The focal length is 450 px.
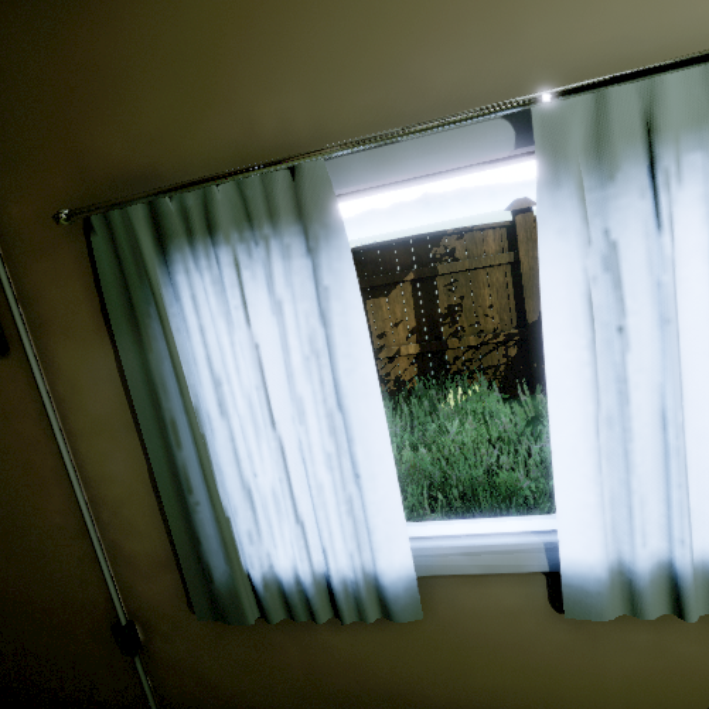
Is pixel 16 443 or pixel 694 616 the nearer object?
pixel 694 616

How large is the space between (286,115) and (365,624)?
1.75 m

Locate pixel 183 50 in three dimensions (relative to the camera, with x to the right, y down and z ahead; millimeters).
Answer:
(-489, -869, 1208)

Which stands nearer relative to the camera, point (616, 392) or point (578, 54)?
point (578, 54)

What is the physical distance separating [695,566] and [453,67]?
5.19ft

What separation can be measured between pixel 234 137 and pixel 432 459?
385cm

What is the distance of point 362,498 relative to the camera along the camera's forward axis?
150 centimetres

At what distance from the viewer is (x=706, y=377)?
128cm

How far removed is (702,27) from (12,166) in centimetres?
196

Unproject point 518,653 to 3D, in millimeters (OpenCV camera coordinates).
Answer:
(560, 1025, 1680)

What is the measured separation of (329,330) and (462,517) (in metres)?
2.95

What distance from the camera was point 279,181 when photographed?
4.07ft

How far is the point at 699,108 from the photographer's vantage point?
43.0 inches

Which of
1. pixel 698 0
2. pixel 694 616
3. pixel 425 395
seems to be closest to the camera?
pixel 698 0

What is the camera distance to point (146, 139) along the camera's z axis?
50.9 inches

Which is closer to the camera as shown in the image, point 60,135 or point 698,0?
point 698,0

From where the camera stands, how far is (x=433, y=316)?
20.4 feet

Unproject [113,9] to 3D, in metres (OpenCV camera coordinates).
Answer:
(-0.69, -0.99, 1.19)

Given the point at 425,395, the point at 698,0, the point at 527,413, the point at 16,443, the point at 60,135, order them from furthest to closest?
the point at 425,395 → the point at 527,413 → the point at 16,443 → the point at 60,135 → the point at 698,0

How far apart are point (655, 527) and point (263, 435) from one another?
1203mm

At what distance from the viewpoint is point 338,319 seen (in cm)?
134

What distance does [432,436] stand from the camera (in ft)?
16.7

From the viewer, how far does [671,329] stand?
1.23 metres
